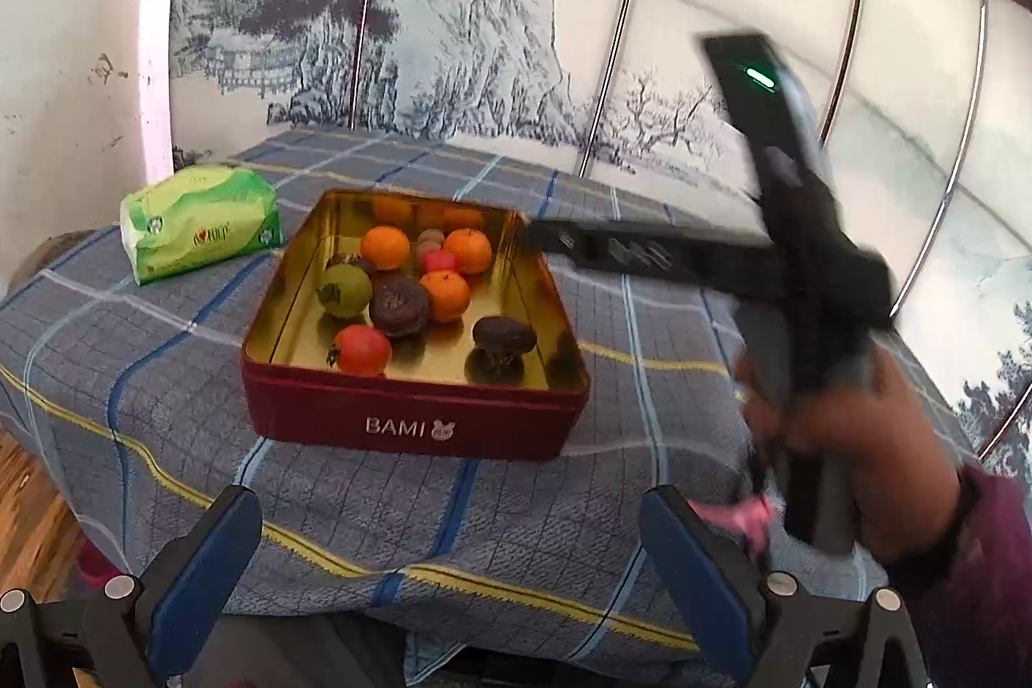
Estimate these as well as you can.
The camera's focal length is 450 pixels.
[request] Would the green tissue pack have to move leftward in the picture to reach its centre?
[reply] no
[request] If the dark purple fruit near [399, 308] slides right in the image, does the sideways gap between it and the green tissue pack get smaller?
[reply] no
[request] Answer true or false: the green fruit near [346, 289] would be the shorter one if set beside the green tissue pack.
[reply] true
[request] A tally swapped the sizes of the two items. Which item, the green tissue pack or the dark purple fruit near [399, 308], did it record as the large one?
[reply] the dark purple fruit
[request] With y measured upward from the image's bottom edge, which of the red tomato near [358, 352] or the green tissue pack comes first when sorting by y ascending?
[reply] the red tomato
